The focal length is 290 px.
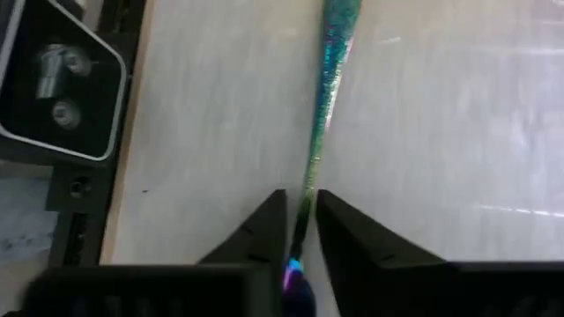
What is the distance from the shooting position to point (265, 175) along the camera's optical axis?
0.325 ft

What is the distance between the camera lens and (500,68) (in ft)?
0.333

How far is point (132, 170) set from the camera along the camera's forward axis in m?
0.099

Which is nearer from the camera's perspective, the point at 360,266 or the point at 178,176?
the point at 360,266

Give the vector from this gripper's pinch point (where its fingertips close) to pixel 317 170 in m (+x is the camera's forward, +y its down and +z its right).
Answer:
(-0.016, -0.014, 0.002)

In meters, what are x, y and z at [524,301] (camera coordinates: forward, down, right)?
(0.038, 0.019, 0.032)

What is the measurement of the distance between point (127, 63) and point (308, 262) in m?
0.094

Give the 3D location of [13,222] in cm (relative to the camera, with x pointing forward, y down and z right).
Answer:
(9.0, 2.1, -8.4)

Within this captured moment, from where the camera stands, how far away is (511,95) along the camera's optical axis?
3.93 inches

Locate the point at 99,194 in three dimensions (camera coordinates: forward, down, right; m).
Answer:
(0.092, 0.012, -0.058)

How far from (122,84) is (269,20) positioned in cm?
5.8

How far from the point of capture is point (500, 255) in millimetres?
88

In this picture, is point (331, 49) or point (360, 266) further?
point (331, 49)

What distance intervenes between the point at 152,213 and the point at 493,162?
0.379ft

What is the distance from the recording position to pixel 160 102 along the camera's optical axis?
101 mm

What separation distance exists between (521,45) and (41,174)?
0.566ft

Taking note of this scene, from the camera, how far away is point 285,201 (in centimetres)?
9.3

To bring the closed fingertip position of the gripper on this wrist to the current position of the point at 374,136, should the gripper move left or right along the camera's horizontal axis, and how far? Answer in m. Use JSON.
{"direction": "right", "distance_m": 0.021}

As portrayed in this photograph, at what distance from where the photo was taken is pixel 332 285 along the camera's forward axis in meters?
0.087

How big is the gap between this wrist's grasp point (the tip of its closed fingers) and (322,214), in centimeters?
1.9

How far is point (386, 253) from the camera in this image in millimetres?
62

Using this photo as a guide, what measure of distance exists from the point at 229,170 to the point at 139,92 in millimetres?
44
